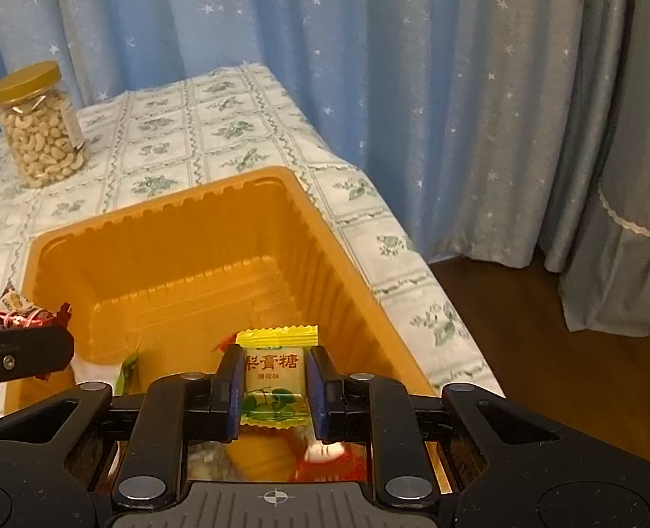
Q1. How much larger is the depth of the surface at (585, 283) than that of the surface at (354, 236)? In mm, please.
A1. by 777 millimeters

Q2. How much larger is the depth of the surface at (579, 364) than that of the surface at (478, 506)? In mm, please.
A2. by 1052 millimeters

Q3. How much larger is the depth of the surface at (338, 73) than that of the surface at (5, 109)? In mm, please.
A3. by 469 millimeters

